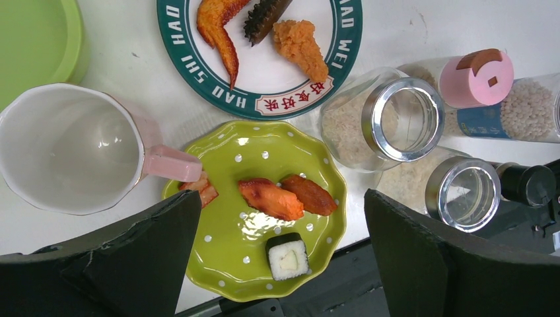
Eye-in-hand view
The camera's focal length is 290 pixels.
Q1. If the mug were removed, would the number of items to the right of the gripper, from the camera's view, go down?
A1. No

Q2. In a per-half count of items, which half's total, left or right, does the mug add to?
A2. Left

